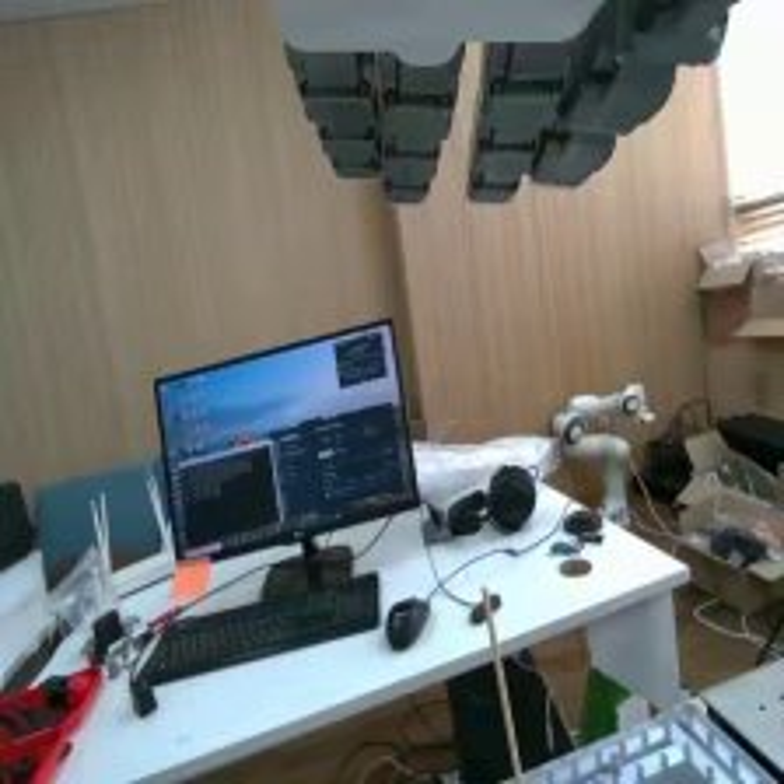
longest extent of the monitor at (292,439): 54 cm
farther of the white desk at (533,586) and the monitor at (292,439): the monitor
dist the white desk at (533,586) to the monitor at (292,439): 56 cm
